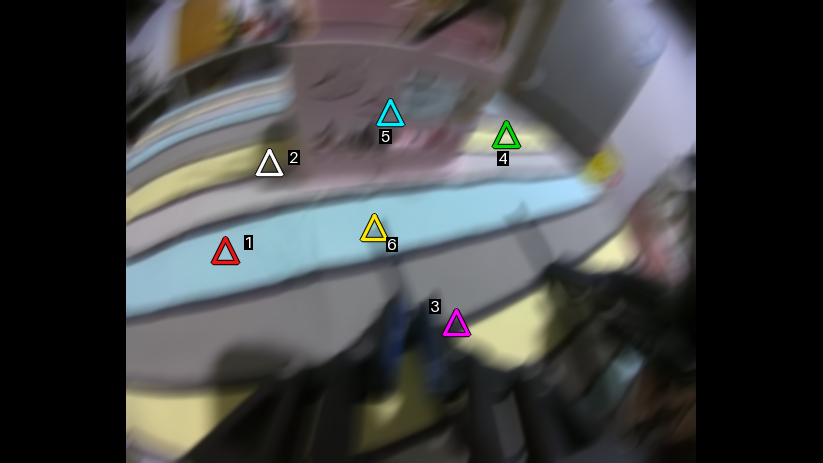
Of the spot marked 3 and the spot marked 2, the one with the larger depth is the spot marked 2.
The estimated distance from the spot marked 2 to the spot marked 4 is 28.8 cm.
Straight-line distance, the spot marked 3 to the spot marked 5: 13.8 cm.
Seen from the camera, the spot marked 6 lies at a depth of 14.8 cm.
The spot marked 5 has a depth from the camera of 13.6 cm.
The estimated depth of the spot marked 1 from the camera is 11.3 cm.
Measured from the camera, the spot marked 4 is 28.0 cm away.
